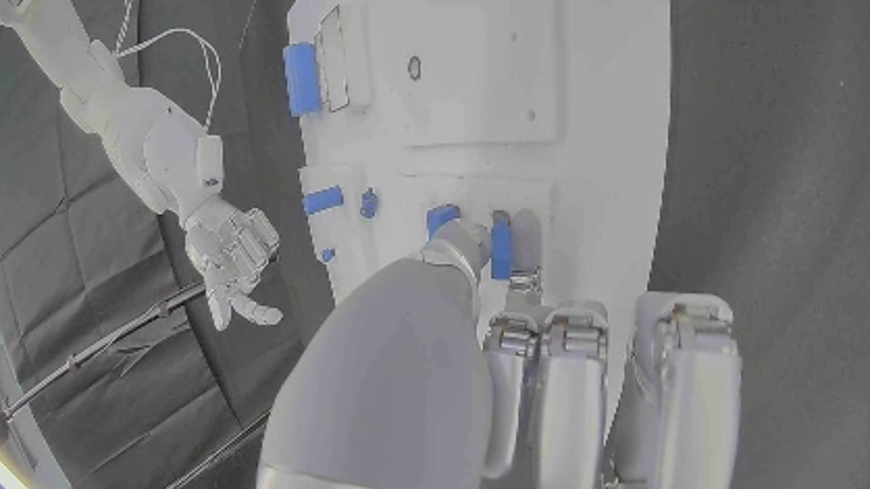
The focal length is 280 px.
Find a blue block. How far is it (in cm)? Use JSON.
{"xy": [300, 61], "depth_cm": 22.9}
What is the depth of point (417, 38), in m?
0.149
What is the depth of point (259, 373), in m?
1.028
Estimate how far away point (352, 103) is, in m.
0.196
